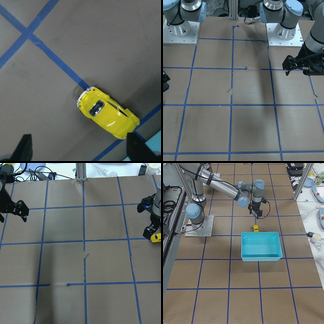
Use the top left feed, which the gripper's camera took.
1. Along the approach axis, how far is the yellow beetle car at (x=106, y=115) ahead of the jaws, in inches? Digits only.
2.6
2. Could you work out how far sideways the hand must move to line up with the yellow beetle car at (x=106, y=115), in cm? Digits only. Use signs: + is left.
-4.5
